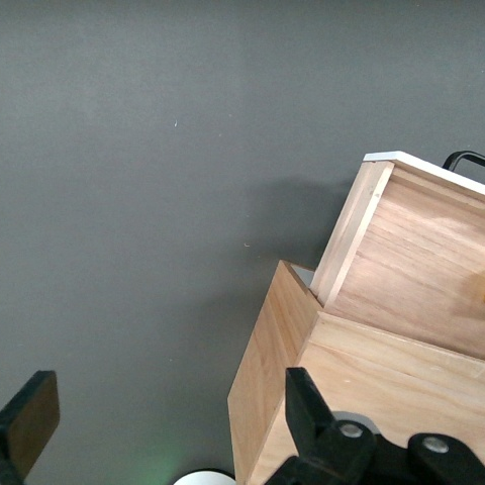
**Question:** The gripper must shift which way to line up with the box at pixel (376, 394), left or right? Tell me briefly.
**Answer:** Should be right.

**Question:** Along the approach vector, what's the offset from the TCP to the box at pixel (376, 394)? Tell me briefly.
**Answer:** The box at pixel (376, 394) is 24.3 cm ahead.

**Question:** For the box at pixel (376, 394), give the up-or-down offset from the gripper's boresight in the wrist image. Tell me briefly.
**Answer:** 11.8 cm down in the wrist view.

